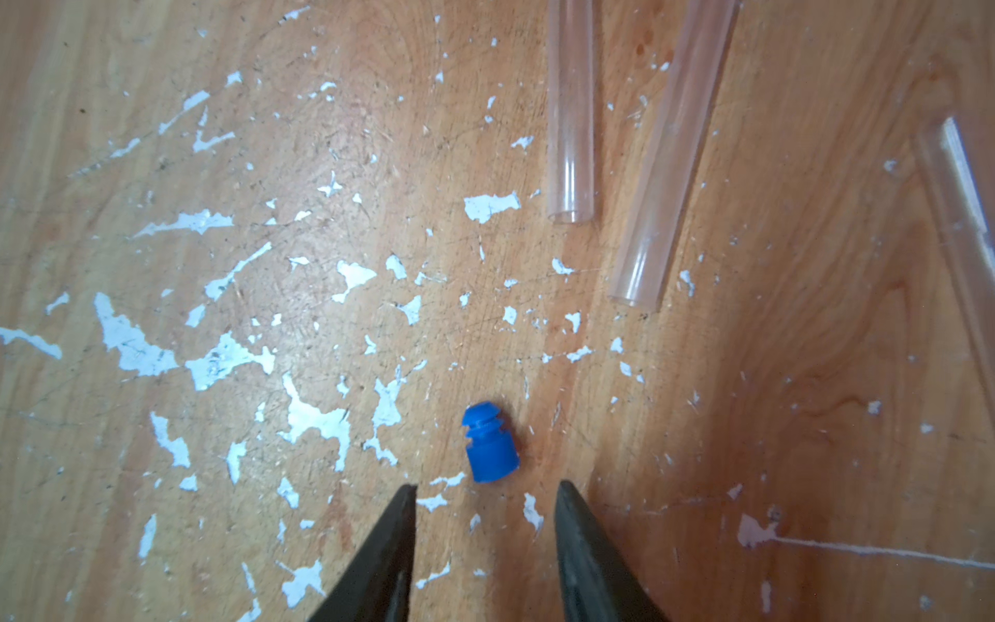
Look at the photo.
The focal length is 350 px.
Depth to the blue stopper, please. Answer in cm. A rough figure will do. Format: JSON
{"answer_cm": 11}

